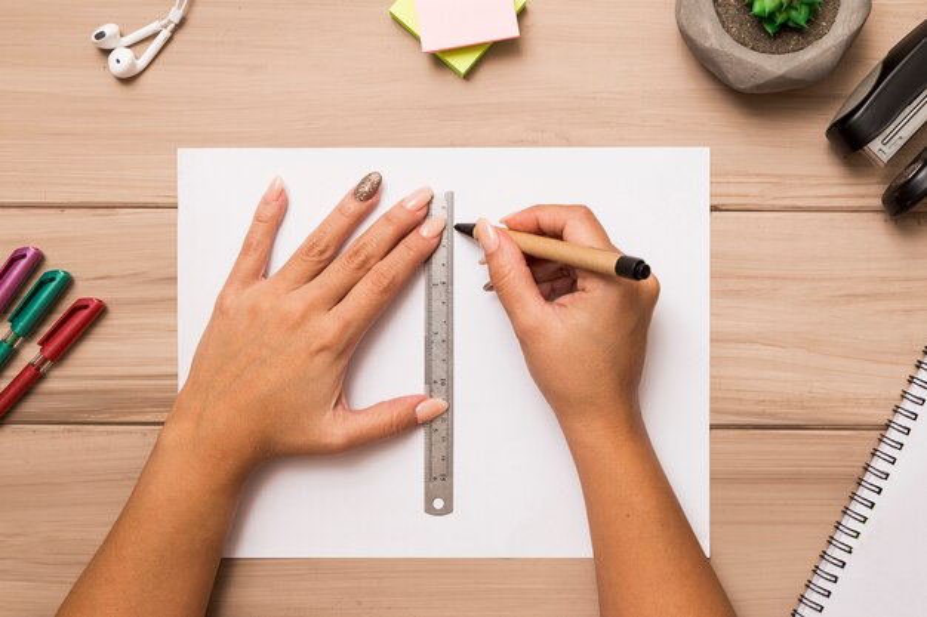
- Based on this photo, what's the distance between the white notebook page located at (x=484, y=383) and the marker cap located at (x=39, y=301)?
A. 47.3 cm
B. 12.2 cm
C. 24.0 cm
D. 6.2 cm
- C
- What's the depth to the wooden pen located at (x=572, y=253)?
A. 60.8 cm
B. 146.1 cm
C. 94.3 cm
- A
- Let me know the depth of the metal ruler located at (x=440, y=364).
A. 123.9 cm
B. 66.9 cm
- B
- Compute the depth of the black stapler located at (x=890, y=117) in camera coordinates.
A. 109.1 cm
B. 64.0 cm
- B
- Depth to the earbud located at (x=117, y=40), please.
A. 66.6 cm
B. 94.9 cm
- A
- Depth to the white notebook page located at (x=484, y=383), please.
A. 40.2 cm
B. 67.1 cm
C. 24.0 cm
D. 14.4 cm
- B
